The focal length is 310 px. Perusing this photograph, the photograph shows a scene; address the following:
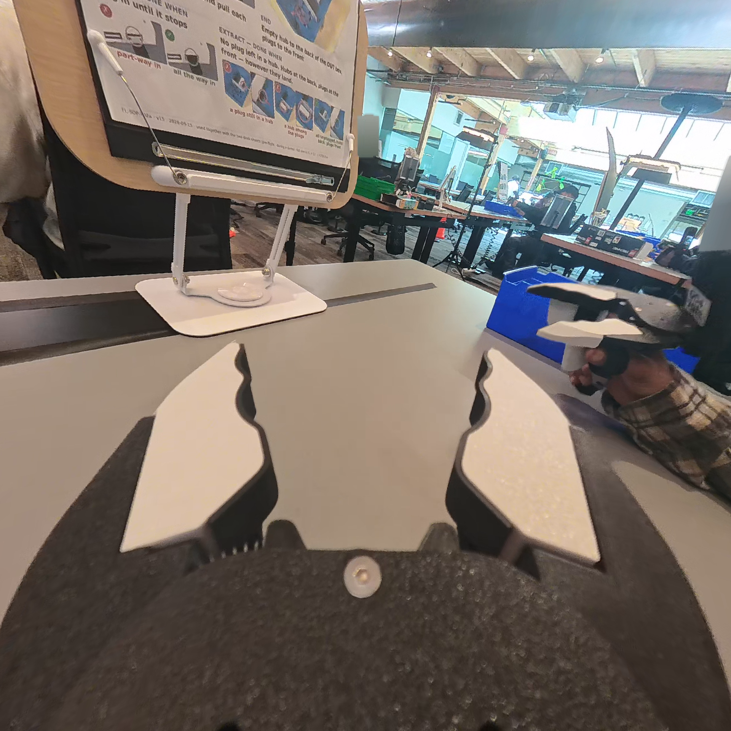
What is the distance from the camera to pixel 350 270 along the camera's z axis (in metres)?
0.684

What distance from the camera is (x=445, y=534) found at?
6.2 cm

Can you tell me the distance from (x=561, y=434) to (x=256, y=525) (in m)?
0.081

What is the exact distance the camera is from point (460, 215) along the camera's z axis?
296.7cm

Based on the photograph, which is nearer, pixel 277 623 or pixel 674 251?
pixel 277 623

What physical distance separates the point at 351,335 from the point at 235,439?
36.9cm

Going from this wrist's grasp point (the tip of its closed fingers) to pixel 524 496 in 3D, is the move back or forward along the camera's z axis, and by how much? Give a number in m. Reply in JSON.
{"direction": "back", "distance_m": 0.077}

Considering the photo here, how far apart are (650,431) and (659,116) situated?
7327 millimetres

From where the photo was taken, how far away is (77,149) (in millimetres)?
240

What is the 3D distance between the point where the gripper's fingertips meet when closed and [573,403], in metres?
0.408

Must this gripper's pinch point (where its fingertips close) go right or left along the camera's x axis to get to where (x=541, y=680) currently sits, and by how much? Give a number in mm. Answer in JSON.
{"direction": "right", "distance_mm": 24}

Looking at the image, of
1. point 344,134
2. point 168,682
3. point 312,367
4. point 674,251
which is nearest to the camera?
point 168,682

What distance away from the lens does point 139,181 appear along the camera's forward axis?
0.899 feet

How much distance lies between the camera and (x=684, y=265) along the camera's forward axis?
1.533 m

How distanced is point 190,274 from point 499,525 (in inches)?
21.41

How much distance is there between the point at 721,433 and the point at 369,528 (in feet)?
1.220

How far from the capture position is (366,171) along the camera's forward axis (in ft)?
12.101

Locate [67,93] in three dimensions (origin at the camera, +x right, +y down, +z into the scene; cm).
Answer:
(-21.9, -20.0, 22.6)

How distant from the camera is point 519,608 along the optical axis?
46 millimetres

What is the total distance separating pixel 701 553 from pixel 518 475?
1.125ft

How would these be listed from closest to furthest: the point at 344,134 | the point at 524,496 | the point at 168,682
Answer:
the point at 168,682 → the point at 524,496 → the point at 344,134

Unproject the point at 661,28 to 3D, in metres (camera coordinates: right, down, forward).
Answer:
(2.657, -3.029, 2.756)

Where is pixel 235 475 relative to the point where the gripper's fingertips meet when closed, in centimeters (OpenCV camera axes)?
(-2.8, 3.5, -7.5)

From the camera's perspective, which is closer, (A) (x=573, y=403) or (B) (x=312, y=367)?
(B) (x=312, y=367)

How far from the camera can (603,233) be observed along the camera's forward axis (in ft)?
5.167

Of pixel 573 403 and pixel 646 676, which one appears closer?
pixel 646 676

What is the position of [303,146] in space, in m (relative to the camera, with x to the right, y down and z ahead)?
(-0.076, -0.266, 0.372)
